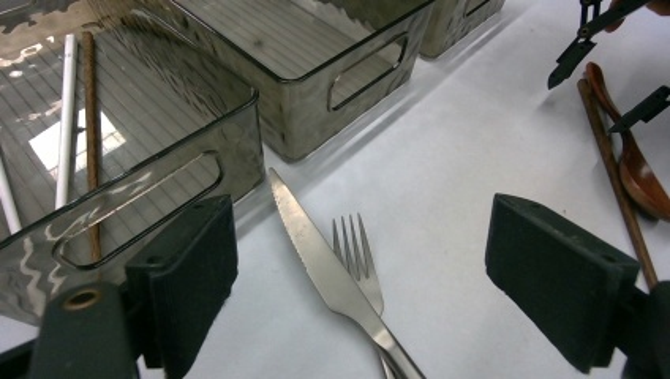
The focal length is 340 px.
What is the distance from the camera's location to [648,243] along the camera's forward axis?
9.35 inches

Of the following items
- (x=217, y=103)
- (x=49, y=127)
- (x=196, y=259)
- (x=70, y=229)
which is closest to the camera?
(x=196, y=259)

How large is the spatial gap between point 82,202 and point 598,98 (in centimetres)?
39.4

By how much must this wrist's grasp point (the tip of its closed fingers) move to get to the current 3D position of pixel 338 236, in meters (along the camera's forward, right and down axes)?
(0.112, -0.007, 0.023)

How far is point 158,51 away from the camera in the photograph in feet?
0.83

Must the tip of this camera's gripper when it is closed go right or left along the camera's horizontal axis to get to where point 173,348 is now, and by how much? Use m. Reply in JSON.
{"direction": "left", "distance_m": 0.041}

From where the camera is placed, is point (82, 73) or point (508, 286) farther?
point (82, 73)

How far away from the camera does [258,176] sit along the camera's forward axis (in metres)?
0.23

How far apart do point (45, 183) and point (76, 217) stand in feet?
0.40

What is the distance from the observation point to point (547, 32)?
0.37 metres

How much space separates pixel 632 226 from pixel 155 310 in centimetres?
30.1

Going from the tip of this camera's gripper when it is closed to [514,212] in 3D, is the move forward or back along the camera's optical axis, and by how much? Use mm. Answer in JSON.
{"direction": "back", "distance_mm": 27}

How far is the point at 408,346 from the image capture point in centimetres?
19.1

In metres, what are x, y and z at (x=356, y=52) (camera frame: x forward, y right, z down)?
(0.212, 0.013, -0.085)

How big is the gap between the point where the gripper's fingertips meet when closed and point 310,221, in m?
0.10

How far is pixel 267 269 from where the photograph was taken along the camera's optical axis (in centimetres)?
20.9

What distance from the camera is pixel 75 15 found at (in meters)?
0.31

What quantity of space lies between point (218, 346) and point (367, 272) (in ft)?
0.31

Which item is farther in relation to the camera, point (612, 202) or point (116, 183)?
point (612, 202)

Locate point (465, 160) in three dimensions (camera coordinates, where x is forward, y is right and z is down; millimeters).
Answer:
(267, 101, -23)

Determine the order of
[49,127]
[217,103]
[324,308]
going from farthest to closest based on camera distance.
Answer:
[49,127], [217,103], [324,308]

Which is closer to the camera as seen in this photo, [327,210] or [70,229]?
[70,229]

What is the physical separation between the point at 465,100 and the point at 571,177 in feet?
0.34

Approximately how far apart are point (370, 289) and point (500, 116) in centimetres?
19.6

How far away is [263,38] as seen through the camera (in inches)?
12.93

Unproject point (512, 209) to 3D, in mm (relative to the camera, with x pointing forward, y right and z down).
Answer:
(87, 45, 5)

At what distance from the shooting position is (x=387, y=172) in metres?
0.26
